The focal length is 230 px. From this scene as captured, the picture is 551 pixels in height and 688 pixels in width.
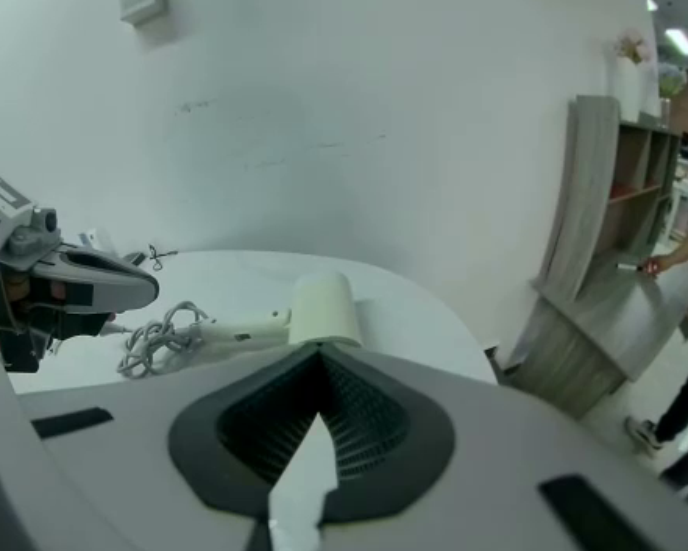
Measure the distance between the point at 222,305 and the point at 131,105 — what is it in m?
0.462

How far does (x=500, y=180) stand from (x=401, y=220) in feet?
0.941

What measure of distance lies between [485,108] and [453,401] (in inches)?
23.87

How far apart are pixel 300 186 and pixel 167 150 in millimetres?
298

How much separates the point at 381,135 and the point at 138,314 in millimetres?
571

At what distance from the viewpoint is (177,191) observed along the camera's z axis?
414 mm

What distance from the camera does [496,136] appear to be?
0.455m

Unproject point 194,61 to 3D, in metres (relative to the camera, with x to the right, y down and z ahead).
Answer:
(-0.280, -0.396, 0.278)

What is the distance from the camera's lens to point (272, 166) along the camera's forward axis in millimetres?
425

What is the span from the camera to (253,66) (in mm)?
309

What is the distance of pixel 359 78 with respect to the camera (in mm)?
356

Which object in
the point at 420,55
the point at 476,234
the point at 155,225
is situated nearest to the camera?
the point at 420,55

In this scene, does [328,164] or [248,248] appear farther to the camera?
[248,248]

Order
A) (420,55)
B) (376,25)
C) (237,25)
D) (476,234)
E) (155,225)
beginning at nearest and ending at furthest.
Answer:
(237,25)
(376,25)
(420,55)
(155,225)
(476,234)

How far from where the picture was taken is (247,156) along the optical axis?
405 mm

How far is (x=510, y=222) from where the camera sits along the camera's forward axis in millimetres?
594

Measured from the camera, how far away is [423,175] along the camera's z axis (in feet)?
1.590

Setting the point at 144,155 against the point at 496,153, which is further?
the point at 496,153

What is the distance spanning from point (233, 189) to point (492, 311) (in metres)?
0.883

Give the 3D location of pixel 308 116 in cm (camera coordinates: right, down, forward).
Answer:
(-6.5, -30.3, 38.2)

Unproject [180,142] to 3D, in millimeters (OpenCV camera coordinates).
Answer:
(-332, -260, 360)

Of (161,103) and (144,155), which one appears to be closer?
(161,103)

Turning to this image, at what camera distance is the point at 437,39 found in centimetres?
32.3
